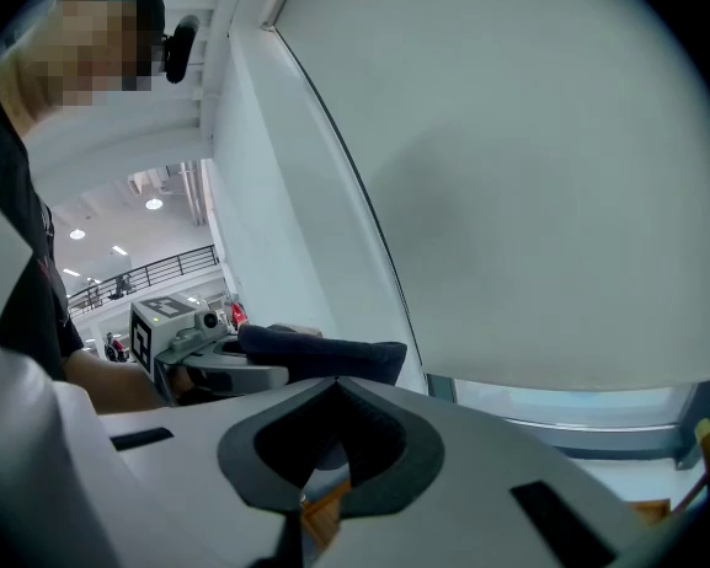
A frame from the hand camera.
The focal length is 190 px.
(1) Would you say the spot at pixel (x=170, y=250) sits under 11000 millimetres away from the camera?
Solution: yes
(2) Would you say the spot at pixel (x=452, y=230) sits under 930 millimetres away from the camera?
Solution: yes
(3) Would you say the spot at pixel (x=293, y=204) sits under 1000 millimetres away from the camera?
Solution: yes
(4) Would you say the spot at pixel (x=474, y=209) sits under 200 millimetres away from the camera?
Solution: no
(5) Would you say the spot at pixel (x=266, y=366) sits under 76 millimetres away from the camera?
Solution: no
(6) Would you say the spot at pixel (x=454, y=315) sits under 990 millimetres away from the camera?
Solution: yes
